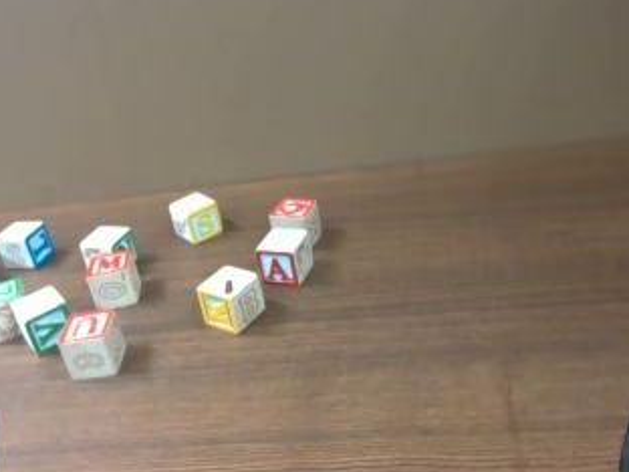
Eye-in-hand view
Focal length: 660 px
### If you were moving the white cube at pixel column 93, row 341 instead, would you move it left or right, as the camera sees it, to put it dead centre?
right

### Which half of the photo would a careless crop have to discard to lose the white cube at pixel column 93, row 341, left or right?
left

